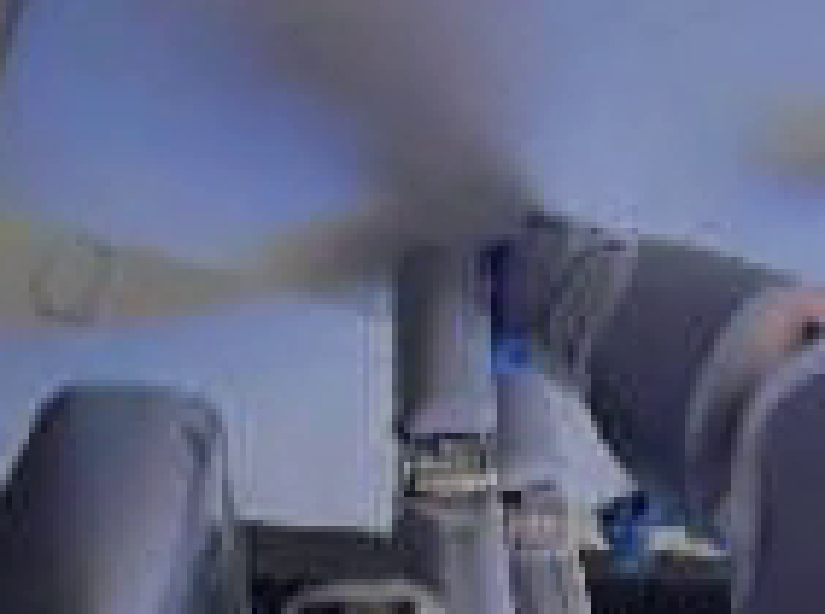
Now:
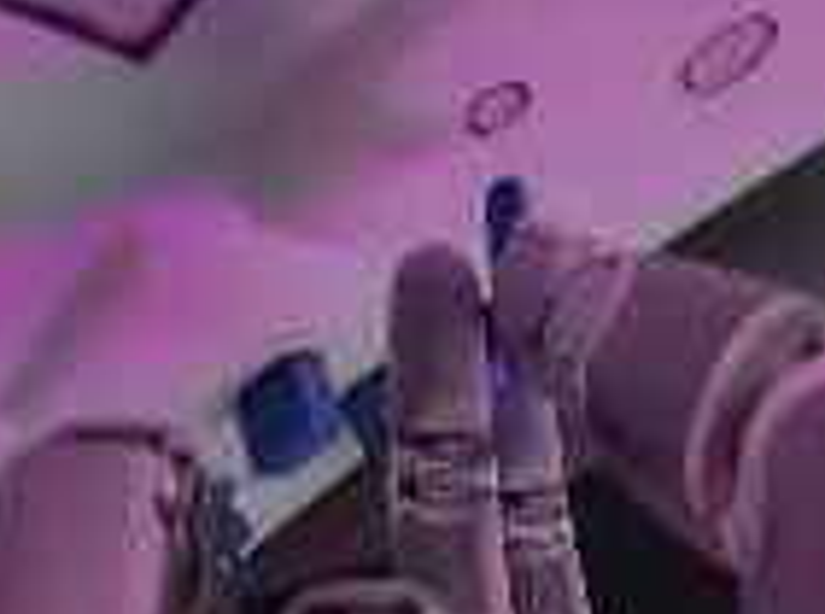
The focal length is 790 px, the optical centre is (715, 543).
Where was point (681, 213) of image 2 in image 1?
out of view
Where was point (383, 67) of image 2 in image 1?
out of view
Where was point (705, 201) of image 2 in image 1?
out of view
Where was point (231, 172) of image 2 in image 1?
out of view
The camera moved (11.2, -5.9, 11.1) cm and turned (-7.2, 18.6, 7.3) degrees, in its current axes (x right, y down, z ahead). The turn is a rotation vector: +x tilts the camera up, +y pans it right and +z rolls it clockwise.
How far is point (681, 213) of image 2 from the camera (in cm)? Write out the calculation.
Match in image 1: out of view, so can't triangulate
Depth ≈ 23.6 cm
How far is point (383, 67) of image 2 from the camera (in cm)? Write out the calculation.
Match in image 1: out of view, so can't triangulate
Depth ≈ 10.5 cm
